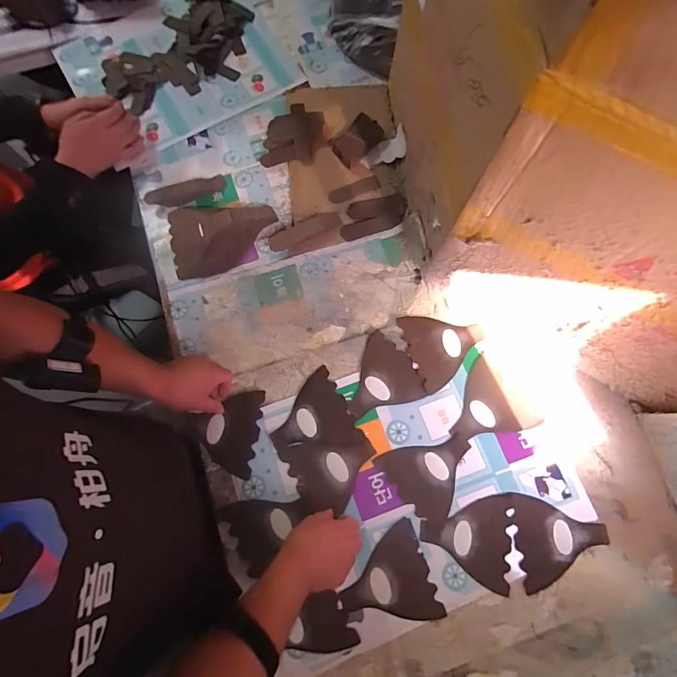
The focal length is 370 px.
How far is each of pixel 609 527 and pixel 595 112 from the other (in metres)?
0.59

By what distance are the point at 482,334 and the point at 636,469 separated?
0.32 meters

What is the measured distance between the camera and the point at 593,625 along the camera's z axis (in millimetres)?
541

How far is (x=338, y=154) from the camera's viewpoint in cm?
75.8

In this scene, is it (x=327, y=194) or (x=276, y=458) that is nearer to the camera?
(x=276, y=458)

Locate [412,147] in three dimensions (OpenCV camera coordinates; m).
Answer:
(0.141, -0.366, 0.709)

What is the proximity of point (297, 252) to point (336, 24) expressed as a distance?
55.5cm

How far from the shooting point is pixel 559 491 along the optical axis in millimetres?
586

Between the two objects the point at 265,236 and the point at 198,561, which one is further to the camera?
the point at 265,236

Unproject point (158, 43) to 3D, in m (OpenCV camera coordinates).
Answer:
(-0.406, -0.667, 0.837)

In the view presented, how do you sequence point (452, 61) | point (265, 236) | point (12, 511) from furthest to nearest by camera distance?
point (265, 236) → point (452, 61) → point (12, 511)

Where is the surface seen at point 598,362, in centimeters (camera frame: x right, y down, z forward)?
(42.0, 3.9, 59.8)

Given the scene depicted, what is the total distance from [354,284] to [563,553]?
21.46 inches

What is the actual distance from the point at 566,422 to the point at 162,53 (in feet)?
3.67

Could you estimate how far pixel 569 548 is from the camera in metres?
0.56

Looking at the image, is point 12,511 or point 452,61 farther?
point 452,61

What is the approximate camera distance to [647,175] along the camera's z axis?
33.3 centimetres

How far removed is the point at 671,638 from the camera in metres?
0.54

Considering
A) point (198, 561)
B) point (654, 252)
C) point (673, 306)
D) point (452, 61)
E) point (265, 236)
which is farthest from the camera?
point (265, 236)

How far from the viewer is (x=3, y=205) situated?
69.8 cm

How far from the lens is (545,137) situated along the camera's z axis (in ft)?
1.15

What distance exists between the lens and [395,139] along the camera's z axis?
0.76 m

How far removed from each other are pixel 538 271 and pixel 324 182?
0.45 metres
